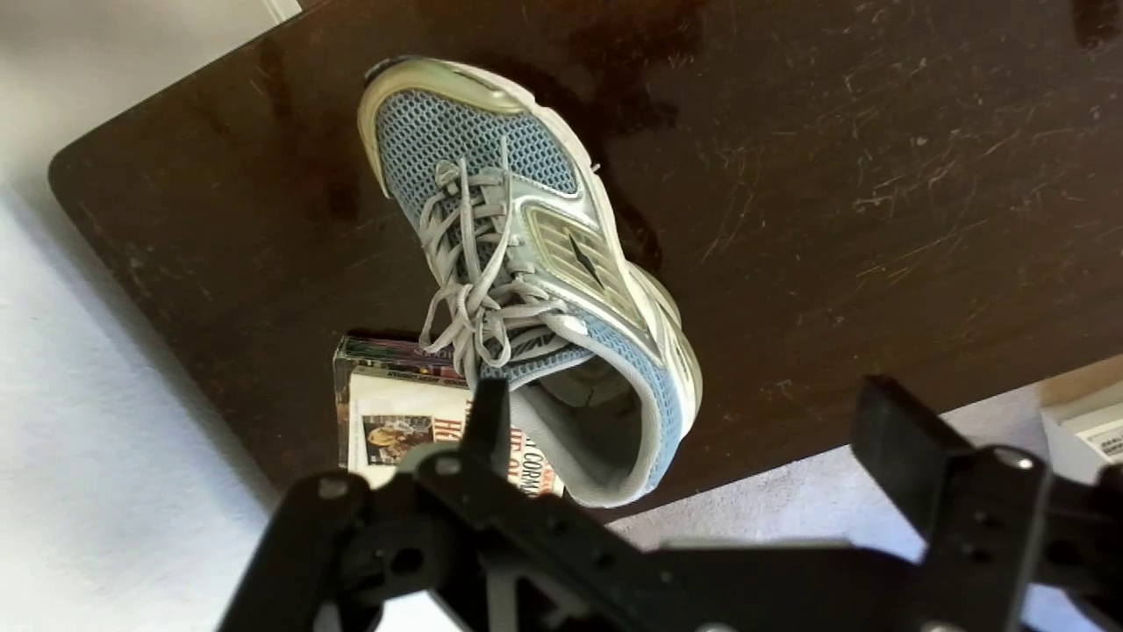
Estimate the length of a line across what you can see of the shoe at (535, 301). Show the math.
Physical size ≈ 24.7 cm
Endpoints: (395, 60), (646, 493)
Apparent size = √((646 - 395)² + (493 - 60)²) = 500 px
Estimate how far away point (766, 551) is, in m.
0.10
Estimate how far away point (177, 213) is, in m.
0.50
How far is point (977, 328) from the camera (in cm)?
51.0
